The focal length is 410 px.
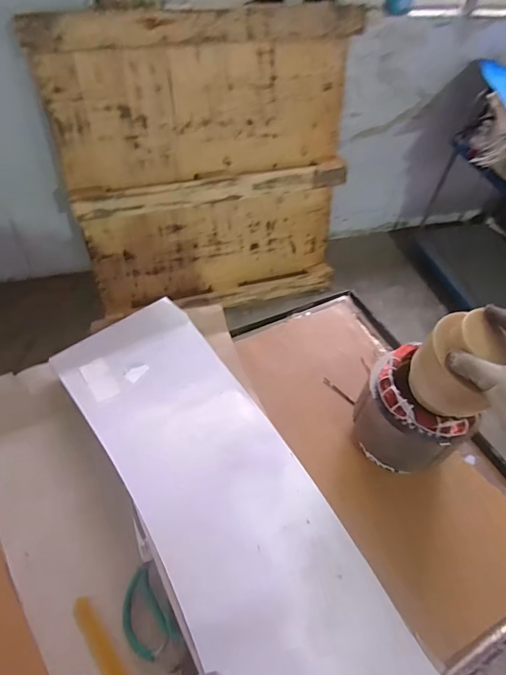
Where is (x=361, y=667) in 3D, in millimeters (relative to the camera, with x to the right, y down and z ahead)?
(130, 394, 483)

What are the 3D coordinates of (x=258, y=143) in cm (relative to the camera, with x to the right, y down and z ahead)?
(2.1, -77.7, 163.5)

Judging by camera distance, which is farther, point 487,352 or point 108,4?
point 108,4

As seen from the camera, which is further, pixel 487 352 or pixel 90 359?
pixel 90 359

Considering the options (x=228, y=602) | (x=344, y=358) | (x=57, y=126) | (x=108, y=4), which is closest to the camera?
(x=228, y=602)

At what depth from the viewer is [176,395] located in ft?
2.260

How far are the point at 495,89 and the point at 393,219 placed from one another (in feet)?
3.011

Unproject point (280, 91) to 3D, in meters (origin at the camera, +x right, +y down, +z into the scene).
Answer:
(0.102, -0.926, 1.540)

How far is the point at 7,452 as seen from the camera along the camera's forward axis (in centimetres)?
63.2

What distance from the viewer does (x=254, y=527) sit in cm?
56.7

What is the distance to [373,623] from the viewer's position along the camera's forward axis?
1.698 feet

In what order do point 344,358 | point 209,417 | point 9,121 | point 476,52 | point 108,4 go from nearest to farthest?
1. point 209,417
2. point 344,358
3. point 108,4
4. point 9,121
5. point 476,52

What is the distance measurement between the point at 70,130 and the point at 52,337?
3.536ft

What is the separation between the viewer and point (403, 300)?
81.52 inches

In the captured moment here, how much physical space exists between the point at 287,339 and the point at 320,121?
4.159 feet

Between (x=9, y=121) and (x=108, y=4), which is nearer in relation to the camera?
(x=108, y=4)

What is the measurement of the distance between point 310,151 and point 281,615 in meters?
1.701

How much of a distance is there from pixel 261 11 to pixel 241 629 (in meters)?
1.619

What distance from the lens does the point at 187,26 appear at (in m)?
1.275

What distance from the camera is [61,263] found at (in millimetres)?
2038

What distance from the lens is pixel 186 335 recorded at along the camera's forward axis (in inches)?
29.92

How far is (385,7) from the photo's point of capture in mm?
1600

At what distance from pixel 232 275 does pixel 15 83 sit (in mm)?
1094
